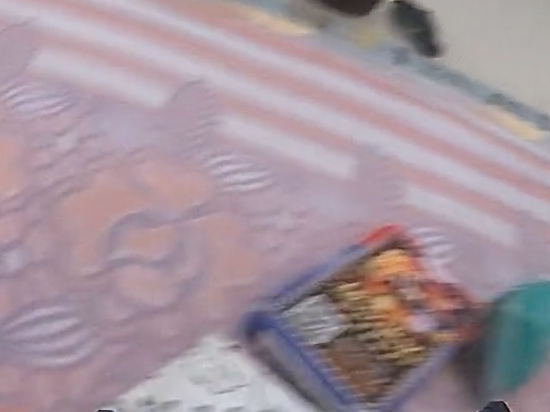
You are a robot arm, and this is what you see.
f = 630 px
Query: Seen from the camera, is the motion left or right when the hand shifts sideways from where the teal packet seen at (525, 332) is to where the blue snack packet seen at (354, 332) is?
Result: left
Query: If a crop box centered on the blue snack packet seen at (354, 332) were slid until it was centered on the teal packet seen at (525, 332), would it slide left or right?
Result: right
